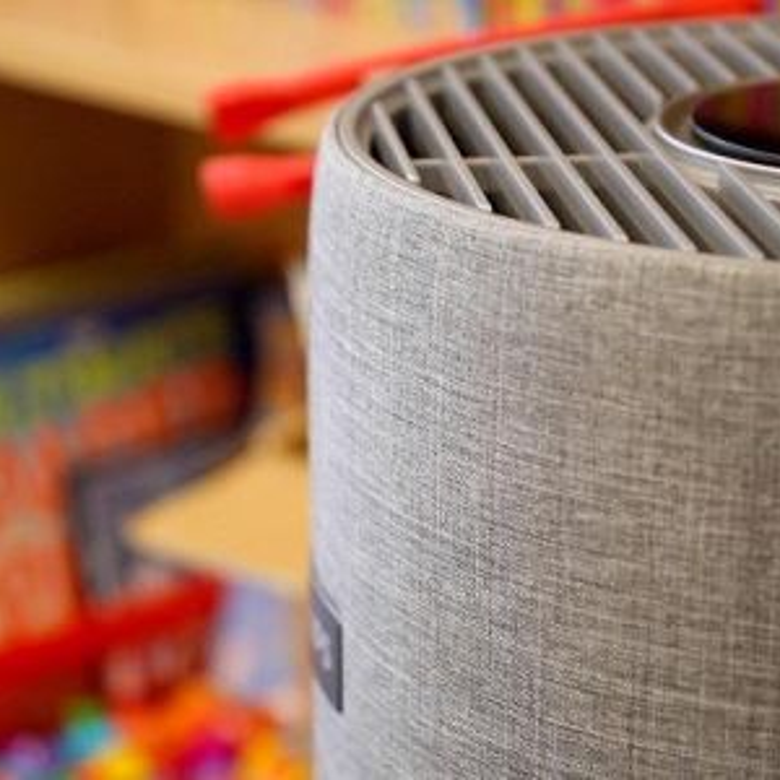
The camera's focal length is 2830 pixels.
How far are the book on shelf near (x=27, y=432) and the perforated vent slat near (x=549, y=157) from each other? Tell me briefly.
approx 84.7 cm

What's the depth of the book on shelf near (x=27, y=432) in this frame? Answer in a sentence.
The book on shelf near (x=27, y=432) sits about 147.2 cm away.

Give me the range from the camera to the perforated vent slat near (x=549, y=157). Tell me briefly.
Somewhere near 65.4 cm.

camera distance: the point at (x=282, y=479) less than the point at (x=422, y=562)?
no

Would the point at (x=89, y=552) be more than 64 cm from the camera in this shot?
yes

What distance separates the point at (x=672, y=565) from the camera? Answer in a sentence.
I'd say 58.1 cm.

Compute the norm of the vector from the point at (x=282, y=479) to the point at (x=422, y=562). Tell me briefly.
Straight line: 66.3 cm.

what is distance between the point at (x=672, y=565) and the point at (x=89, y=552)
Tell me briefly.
Looks like 92.8 cm.

